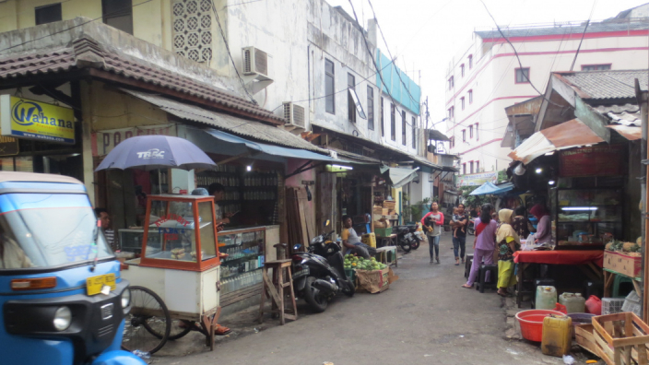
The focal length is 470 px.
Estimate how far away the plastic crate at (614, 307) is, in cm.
654.7
